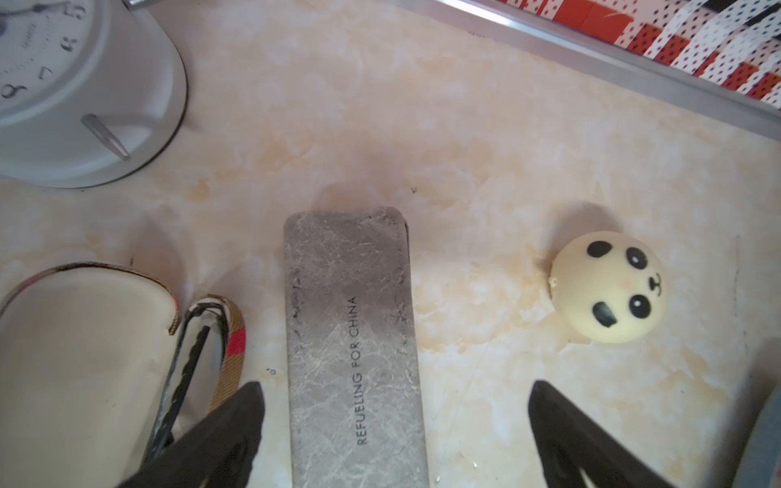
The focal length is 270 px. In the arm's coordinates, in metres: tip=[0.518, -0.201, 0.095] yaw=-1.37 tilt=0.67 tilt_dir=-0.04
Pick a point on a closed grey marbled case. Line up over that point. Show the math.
Closed grey marbled case: at (351, 338)
Spot straight below the gripper: (377, 363)
Gap right in the picture: about -0.013 m
Gap up in the picture: about 0.012 m
Picture right, in the arm's axes = (cos(yaw), sin(yaw)) = (cos(-1.37), sin(-1.37)) = (0.199, -0.980)
Picture up, in the arm's axes = (-sin(yaw), cos(yaw)) = (0.980, 0.199)
Move = gap right * picture right + gap up * picture up = -0.013 * (0.199, -0.980) + 0.012 * (0.980, 0.199) = (0.009, 0.015) m
New position = tip + move = (0.518, -0.201) + (0.009, 0.015) = (0.527, -0.186) m
Length of the move = sqrt(0.009^2 + 0.015^2) = 0.017 m
Lined up before the move (within 0.02 m)? 0.017 < 0.02, so yes
